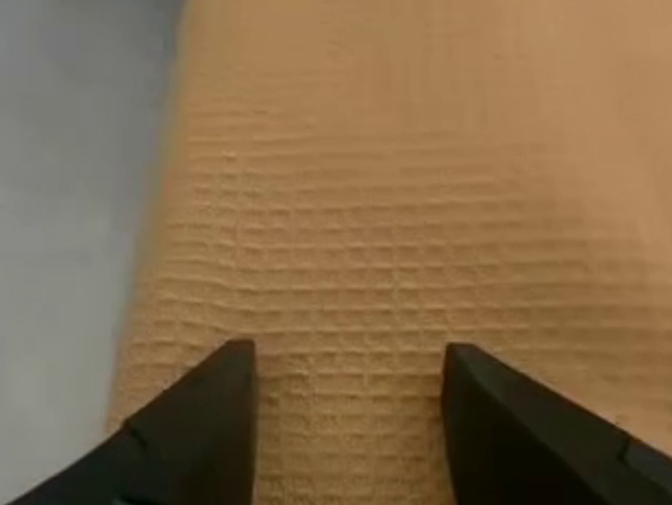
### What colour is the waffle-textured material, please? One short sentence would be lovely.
It is a tan, orange-brown colour.

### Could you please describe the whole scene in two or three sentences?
A piece of material with a grid-like, waffle texture fills most of the view, lying on a smooth, plain surface that shows along the left side. Two gripper fingers reach in from the bottom corners, with an open gap between them.

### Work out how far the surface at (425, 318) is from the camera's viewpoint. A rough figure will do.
13 cm

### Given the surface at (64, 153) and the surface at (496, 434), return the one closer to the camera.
the surface at (496, 434)

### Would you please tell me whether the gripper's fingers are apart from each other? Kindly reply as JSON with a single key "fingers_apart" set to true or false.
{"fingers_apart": true}

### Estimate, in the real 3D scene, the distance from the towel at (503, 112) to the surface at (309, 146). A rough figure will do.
4 cm

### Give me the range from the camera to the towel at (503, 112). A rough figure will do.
15 cm

